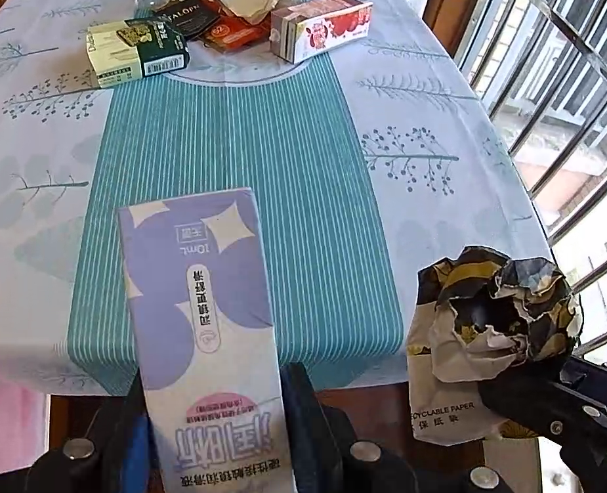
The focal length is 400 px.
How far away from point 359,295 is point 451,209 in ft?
0.422

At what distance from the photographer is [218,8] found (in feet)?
1.363

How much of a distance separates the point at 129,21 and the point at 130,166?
187 mm

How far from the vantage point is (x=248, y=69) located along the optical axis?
0.388m

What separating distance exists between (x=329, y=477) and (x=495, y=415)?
90 mm

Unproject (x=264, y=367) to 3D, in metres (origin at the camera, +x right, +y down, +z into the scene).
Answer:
(-0.009, 0.029, 0.096)

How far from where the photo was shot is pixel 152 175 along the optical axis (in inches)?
11.86

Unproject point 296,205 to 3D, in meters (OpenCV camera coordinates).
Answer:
(-0.005, -0.031, 0.311)

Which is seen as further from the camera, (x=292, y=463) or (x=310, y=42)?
(x=310, y=42)

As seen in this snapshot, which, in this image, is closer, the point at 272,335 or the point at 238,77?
the point at 272,335

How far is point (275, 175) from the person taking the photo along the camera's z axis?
32.2cm

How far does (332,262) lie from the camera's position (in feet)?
0.960

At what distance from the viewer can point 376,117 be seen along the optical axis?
0.384 m

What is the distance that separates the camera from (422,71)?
446 millimetres

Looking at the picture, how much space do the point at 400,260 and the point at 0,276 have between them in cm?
30.3

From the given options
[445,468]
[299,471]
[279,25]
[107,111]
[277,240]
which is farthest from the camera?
[445,468]

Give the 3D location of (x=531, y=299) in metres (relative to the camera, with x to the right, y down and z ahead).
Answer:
(0.083, 0.017, 0.128)

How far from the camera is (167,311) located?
92mm

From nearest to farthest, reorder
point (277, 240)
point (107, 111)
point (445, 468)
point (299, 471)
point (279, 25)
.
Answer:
point (299, 471)
point (277, 240)
point (107, 111)
point (279, 25)
point (445, 468)

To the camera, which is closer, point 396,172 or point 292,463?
point 292,463

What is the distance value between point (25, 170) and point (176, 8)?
0.271 m

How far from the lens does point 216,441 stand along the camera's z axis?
0.090 m

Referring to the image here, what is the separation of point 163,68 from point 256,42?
116 mm
